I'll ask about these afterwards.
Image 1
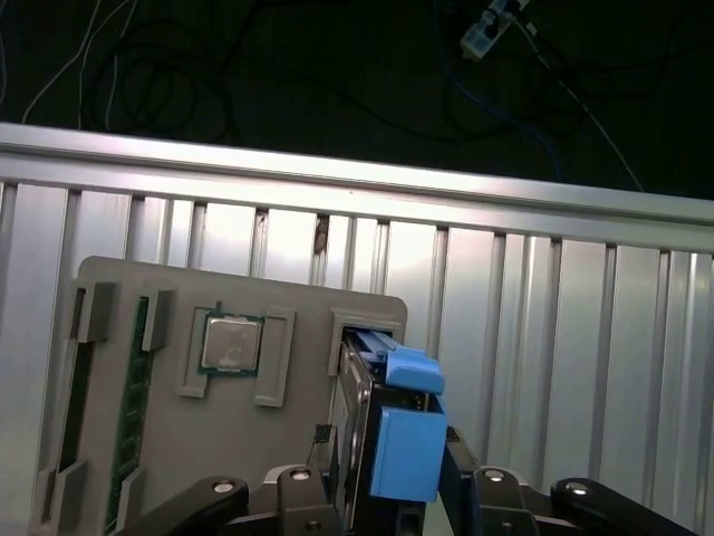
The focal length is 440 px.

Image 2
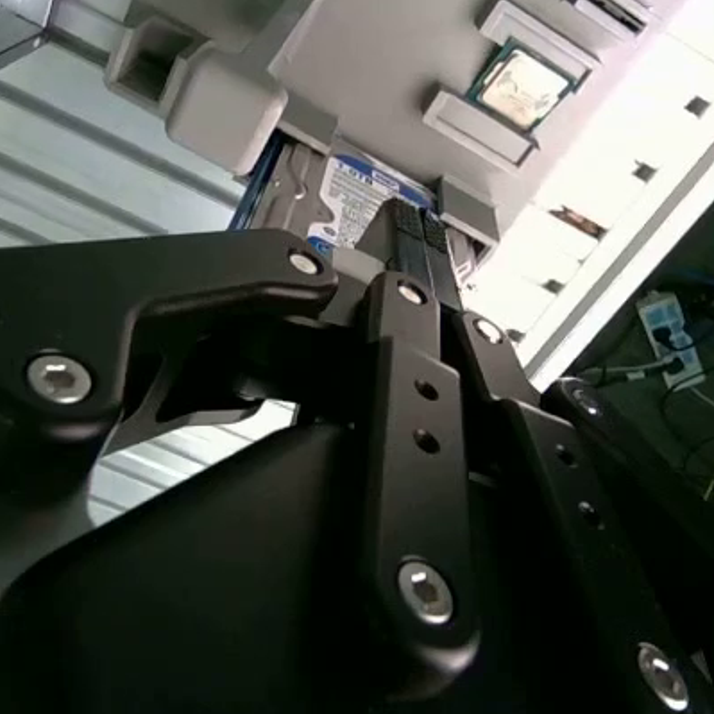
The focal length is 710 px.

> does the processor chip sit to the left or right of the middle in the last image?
right
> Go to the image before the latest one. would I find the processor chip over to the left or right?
left
